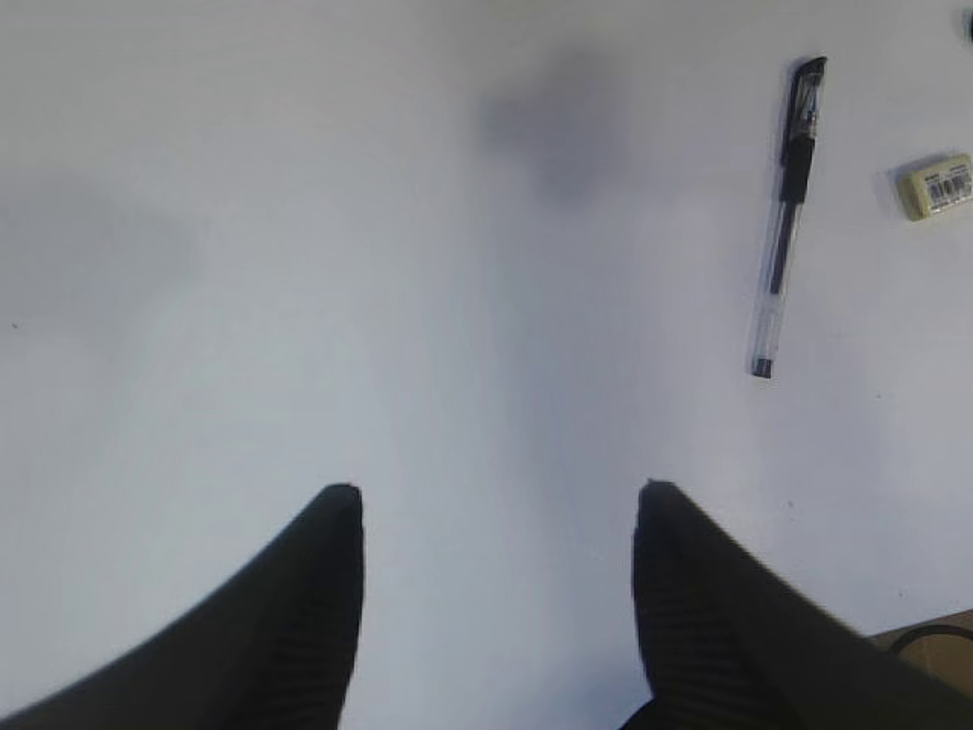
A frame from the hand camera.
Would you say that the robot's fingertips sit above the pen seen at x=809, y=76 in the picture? No.
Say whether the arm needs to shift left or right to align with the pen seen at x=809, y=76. Right.
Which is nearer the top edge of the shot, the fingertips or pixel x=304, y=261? Pixel x=304, y=261.
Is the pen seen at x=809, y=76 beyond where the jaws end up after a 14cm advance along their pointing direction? Yes.
